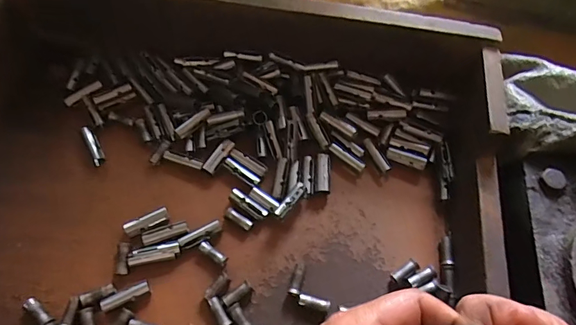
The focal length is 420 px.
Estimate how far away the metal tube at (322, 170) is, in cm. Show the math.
Endpoints: (323, 153), (322, 192)
Actual size ≈ 3.6 cm
Size in pixels = √((323 − 322)² + (192 − 153)²) = 39 px
Depth = focal length × actual size ÷ size in pixels = 420 × 3.6 ÷ 39 = 38.8 cm
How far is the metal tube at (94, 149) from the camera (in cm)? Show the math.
Endpoints: (84, 126), (100, 165)
Actual size ≈ 3.9 cm
Size in pixels = √((100 − 84)² + (165 − 126)²) = 42 px
Depth = focal length × actual size ÷ size in pixels = 420 × 3.9 ÷ 42 = 39.0 cm
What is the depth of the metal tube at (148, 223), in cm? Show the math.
Endpoints: (123, 232), (168, 212)
Actual size ≈ 4.1 cm
Size in pixels = √((168 − 123)² + (232 − 212)²) = 49 px
Depth = focal length × actual size ÷ size in pixels = 420 × 4.1 ÷ 49 = 35.1 cm
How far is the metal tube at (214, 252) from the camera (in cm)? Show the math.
Endpoints: (200, 242), (225, 264)
Actual size ≈ 2.7 cm
Size in pixels = √((225 − 200)² + (264 − 242)²) = 33 px
Depth = focal length × actual size ÷ size in pixels = 420 × 2.7 ÷ 33 = 34.4 cm
